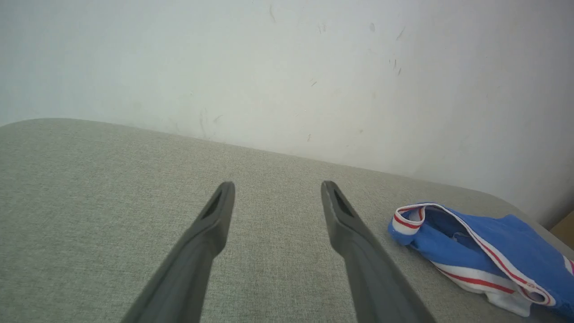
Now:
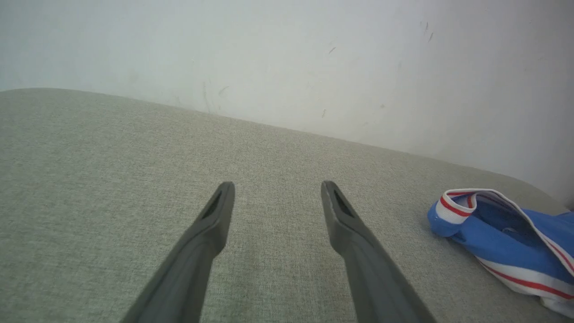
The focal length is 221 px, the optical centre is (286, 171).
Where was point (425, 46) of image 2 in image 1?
[395, 80]
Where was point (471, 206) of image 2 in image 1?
[421, 218]
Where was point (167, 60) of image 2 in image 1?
[168, 93]
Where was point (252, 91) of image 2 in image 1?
[244, 119]
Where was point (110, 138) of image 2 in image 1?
[120, 165]
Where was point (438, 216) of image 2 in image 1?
[394, 229]
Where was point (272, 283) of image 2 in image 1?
[256, 282]
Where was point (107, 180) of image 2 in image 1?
[121, 201]
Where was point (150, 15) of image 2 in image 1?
[153, 55]
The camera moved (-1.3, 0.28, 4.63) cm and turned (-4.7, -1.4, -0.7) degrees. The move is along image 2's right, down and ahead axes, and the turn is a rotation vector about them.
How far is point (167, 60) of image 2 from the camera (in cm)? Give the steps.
In image 1: (168, 93)
Lens distortion: small
Without the rotation = (168, 93) rotated by (4.7, 1.4, 0.7) degrees = (172, 72)
Shift in y = 72 - 60 = 12 px
Pixels from centre = 72 - 171 = -99 px
Depth = (focal length × move down - pixels from centre × move ahead) / shift = (221 × 0.28 - (-99) × 4.63) / 12 = (61.88 - (-458.37)) / 12 = 520.25 / 12 = 43.4 cm
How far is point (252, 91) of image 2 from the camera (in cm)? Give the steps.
In image 1: (244, 119)
Lens distortion: small
Without the rotation = (244, 119) rotated by (4.7, 1.4, 0.7) degrees = (249, 99)
Shift in y = 99 - 91 = 8 px, too small to triangulate
Depth ≈ 47.3 cm
